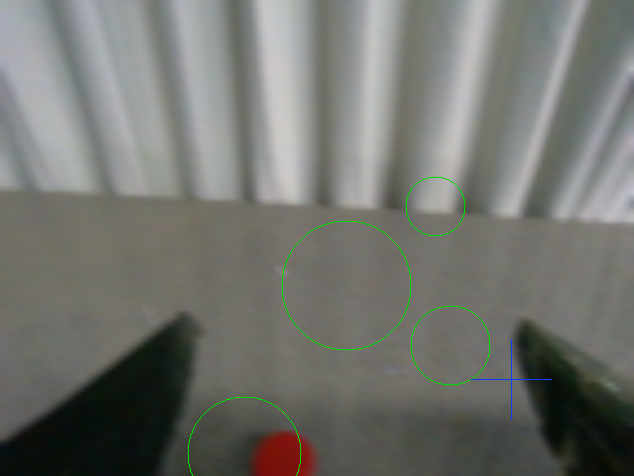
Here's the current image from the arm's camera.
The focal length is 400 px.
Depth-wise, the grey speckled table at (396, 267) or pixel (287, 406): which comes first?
pixel (287, 406)

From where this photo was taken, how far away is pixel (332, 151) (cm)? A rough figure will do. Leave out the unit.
65

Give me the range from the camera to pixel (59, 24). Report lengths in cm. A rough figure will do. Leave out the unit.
58

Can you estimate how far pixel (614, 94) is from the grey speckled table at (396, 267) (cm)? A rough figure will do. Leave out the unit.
38

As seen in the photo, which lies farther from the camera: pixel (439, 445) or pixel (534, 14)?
pixel (534, 14)

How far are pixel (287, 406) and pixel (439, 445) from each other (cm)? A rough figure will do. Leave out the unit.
13

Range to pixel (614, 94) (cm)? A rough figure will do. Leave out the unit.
54

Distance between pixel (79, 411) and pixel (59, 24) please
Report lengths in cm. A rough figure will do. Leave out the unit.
71

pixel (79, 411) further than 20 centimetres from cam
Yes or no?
No

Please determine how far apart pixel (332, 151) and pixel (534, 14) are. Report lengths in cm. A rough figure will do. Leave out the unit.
33

